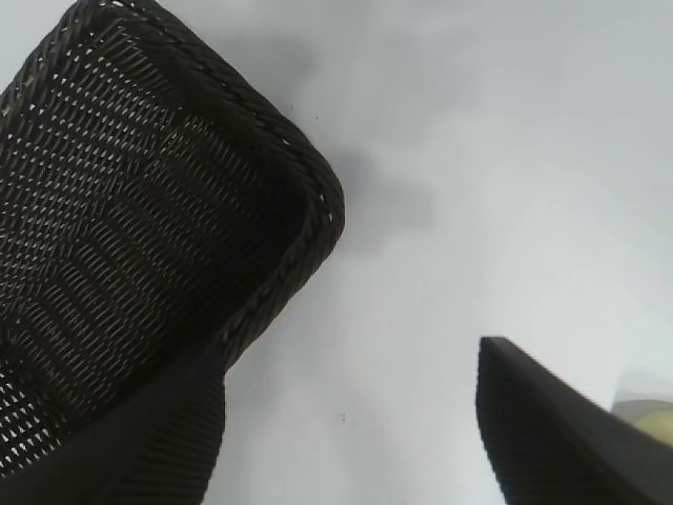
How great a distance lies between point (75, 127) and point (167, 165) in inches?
2.24

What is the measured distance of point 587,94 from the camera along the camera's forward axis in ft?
0.984

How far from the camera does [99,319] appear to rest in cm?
35.2

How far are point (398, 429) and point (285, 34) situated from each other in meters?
0.252

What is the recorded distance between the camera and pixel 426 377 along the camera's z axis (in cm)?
30.3

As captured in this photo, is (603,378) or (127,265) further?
(127,265)

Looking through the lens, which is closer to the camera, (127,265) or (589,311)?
(589,311)

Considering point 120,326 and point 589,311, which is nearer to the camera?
point 589,311

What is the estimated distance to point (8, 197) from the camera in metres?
0.310

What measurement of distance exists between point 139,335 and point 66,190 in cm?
10.0

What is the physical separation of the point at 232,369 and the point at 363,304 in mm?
90

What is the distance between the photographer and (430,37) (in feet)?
1.065

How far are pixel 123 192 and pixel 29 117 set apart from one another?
0.072 metres

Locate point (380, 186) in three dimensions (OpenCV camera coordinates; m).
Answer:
(0.024, -0.032, 0.322)

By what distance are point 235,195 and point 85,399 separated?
6.34 inches

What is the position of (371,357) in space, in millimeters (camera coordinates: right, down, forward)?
(18, 68, 311)

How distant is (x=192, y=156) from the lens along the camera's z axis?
34.8cm

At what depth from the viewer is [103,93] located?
0.326 metres

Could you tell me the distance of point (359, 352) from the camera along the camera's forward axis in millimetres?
313

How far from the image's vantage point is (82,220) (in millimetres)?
356

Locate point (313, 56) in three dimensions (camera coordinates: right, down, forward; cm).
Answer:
(-1.6, -11.6, 34.2)
